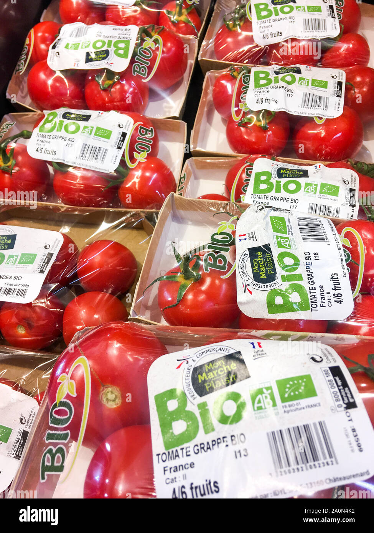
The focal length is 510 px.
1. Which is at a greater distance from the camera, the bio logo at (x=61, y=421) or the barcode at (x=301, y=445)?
The more distant is the bio logo.
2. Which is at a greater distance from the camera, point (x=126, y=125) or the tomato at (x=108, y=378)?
The more distant is point (x=126, y=125).
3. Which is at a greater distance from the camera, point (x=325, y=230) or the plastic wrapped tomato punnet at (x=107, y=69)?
The more distant is the plastic wrapped tomato punnet at (x=107, y=69).
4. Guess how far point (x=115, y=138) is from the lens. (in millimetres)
Point (x=115, y=138) sits about 452 millimetres away.
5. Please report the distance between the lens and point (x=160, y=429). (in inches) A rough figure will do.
I'd say 10 inches.
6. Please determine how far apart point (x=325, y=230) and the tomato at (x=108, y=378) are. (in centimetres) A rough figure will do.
It's about 17 centimetres.
